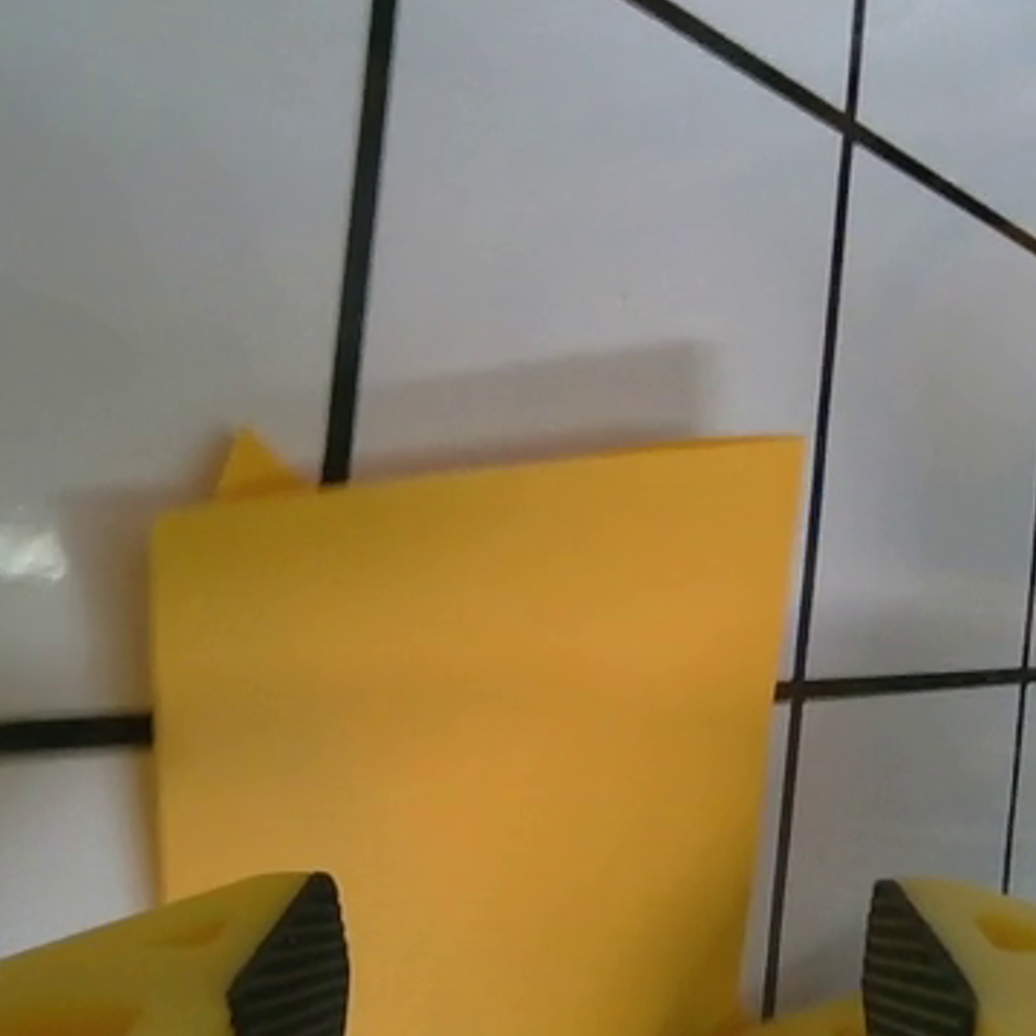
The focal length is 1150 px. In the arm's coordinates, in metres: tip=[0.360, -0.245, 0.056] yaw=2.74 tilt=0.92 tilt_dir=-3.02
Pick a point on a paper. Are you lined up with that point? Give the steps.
Paper: at (468, 694)
Going straight down, the gripper lands at: (289, 812)
Offset right in the picture ≈ 0.024 m
Offset up in the picture ≈ 0.009 m
Picture right, in the arm's axes = (cos(yaw), sin(yaw)) = (cos(2.74), sin(2.74)) = (-0.920, 0.391)
Picture up, in the arm's axes = (-sin(yaw), cos(yaw)) = (-0.391, -0.920)
Move = offset right × picture right + offset up × picture up = 0.024 × (-0.920, 0.391) + 0.009 × (-0.391, -0.920) = (-0.026, 0.001) m
Goal = tip + move = (0.360, -0.245) + (-0.026, 0.001) = (0.334, -0.244) m
Length of the move = √((-0.026)² + 0.001²) = 0.026 m
Lined up (within 0.02 m)? 0.026 ≥ 0.02, so no
